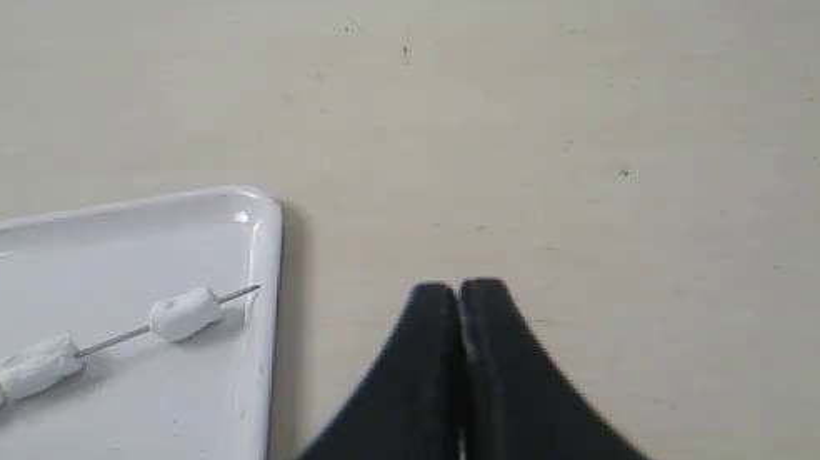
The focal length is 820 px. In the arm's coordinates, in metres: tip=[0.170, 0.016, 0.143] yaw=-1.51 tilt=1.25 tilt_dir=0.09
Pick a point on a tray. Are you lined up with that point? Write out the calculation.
Tray: pixel (140, 452)
Where the gripper would land if lowered vertically: below the image
Error right in the image ≈ -0.128 m
Error up in the image ≈ 0.093 m
Image right, in the arm's axes = (cos(yaw), sin(yaw)) = (cos(-1.51), sin(-1.51)) = (0.061, -0.998)
Image up, in the arm's axes = (-sin(yaw), cos(yaw)) = (0.998, 0.061)
Move = error right * image right + error up * image up = -0.128 * (0.061, -0.998) + 0.093 * (0.998, 0.061) = (0.085, 0.133) m
New position = tip + move = (0.170, 0.016) + (0.085, 0.133) = (0.255, 0.149) m
Length of the move = sqrt(0.085^2 + 0.133^2) = 0.158 m
Lined up (within 0.02 m)? 0.158 >= 0.02, so no
